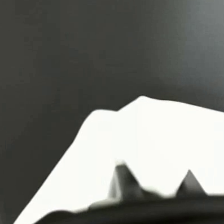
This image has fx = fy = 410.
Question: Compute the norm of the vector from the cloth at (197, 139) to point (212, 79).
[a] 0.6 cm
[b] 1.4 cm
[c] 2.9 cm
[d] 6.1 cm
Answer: c

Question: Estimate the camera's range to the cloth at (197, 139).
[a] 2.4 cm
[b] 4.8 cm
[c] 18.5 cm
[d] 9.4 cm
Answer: c

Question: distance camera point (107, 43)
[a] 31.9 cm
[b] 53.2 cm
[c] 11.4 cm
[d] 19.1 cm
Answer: d

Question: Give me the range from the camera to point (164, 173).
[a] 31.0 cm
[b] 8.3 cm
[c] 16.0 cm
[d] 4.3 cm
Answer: c

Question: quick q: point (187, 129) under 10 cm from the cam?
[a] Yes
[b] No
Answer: b

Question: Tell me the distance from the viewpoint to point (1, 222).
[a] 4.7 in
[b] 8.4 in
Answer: b

